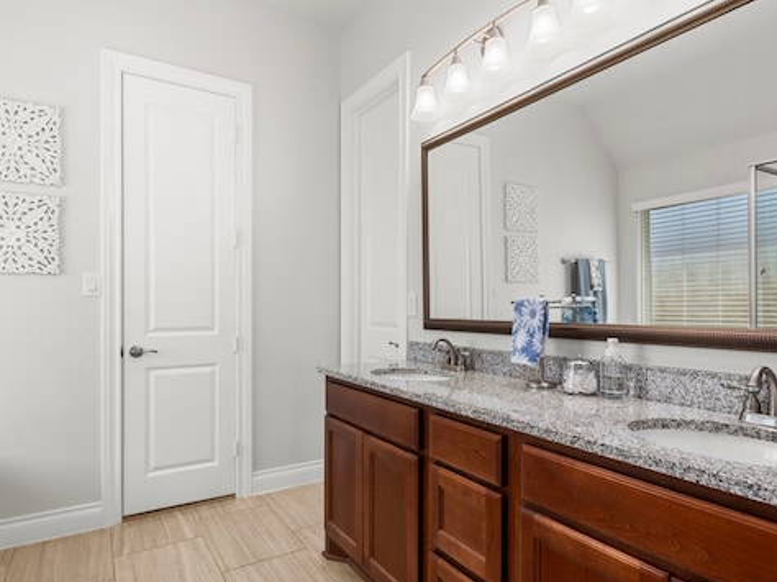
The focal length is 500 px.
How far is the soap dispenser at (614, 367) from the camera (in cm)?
152.4
